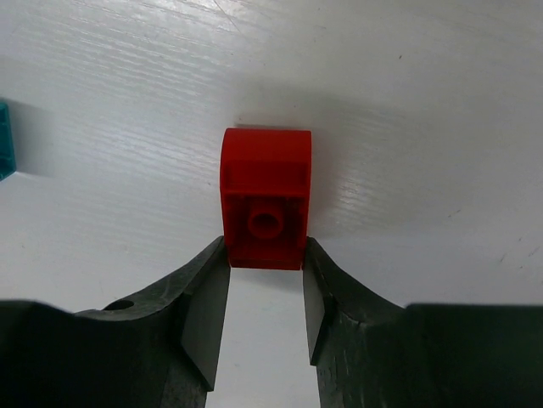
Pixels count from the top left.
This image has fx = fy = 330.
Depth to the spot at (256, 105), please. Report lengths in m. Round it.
0.12 meters
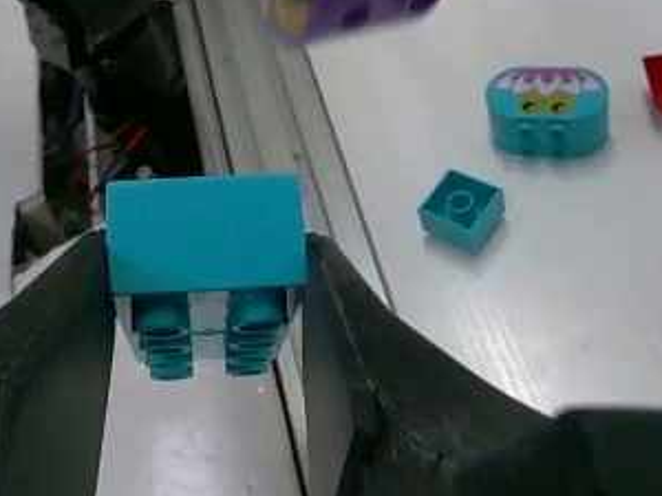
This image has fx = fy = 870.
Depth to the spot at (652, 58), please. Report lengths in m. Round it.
0.47 meters
